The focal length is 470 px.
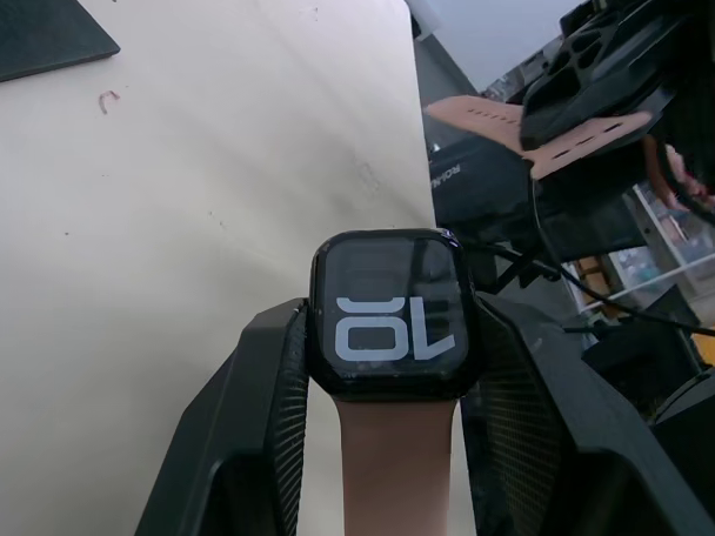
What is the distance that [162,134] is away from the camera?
6.21 inches

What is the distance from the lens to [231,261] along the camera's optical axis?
155mm

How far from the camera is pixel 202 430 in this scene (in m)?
0.062

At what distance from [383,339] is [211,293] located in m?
0.074

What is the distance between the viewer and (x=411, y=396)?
0.280 ft

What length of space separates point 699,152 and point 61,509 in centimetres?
19.1

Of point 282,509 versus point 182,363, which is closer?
point 282,509

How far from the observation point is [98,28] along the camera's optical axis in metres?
0.157

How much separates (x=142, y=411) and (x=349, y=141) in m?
0.193

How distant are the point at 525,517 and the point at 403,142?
0.291 meters

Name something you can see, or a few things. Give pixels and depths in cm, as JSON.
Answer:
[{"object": "watch", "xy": [391, 314], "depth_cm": 9.2}]

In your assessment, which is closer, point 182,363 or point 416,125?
point 182,363

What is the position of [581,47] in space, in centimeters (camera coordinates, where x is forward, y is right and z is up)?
(12.7, 6.2, 6.1)

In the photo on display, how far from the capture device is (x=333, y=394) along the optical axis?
8.6 cm

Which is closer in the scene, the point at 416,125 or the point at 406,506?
the point at 406,506

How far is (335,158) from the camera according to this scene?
0.797 feet

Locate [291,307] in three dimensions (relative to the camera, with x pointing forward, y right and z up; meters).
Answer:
(0.095, -0.014, -0.008)

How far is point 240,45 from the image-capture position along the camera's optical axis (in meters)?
0.224
